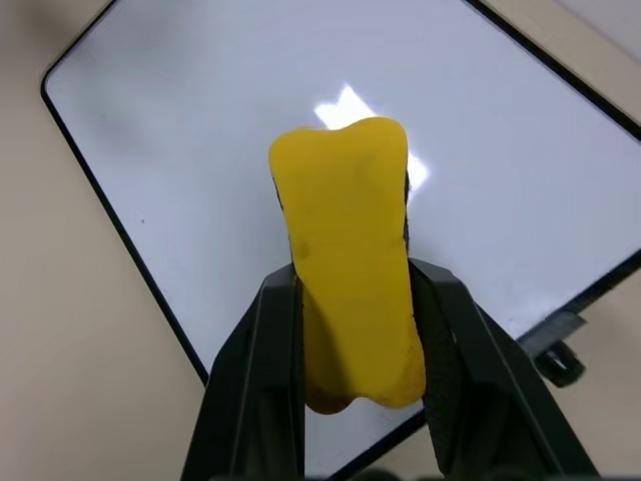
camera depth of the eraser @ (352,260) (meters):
0.09
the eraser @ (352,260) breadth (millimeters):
25
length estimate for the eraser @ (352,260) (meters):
0.06
